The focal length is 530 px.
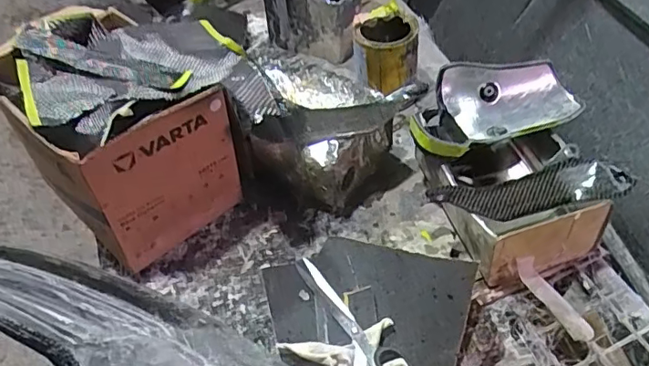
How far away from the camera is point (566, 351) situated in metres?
0.625

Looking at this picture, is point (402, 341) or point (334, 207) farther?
point (334, 207)

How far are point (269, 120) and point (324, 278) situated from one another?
21.7cm

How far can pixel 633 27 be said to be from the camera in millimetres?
1257

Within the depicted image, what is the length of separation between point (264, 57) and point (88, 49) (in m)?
0.245

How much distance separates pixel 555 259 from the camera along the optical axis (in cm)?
66.6

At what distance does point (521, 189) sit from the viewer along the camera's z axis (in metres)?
0.641

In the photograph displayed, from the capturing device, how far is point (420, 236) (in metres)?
0.677

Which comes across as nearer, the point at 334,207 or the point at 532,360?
the point at 532,360

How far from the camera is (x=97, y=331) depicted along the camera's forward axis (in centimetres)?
53.1

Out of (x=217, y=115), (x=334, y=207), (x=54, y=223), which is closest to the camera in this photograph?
(x=217, y=115)

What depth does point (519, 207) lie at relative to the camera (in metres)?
0.630

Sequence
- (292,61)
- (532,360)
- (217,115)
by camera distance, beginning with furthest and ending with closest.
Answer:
(292,61), (217,115), (532,360)

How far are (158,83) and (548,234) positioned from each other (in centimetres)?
51.1

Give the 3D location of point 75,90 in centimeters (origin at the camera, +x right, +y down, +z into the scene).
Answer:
(-32.3, -11.9, 71.4)

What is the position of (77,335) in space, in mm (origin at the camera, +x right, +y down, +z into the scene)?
(-241, 149, 528)

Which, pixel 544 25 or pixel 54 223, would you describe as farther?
pixel 54 223

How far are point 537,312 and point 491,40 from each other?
1.187 metres

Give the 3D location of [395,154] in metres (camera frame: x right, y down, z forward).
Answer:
(0.115, -0.045, 0.852)

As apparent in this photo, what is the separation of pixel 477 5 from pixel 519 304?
126.8 centimetres

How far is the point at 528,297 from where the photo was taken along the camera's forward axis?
65.9 cm

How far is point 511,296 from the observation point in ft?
2.155

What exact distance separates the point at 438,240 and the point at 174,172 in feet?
1.132
